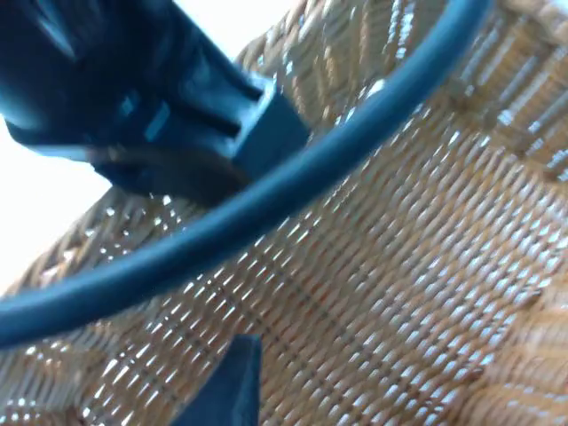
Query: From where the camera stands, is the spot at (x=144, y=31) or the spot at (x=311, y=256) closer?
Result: The spot at (x=144, y=31)
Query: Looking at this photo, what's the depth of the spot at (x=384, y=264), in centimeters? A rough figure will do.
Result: 27cm
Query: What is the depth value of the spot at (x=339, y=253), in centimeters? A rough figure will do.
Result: 27cm
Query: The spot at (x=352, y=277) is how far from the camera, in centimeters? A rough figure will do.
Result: 27cm
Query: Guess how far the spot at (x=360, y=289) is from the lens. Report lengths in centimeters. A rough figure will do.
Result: 26cm
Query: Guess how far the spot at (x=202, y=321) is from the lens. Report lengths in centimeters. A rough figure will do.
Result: 25cm
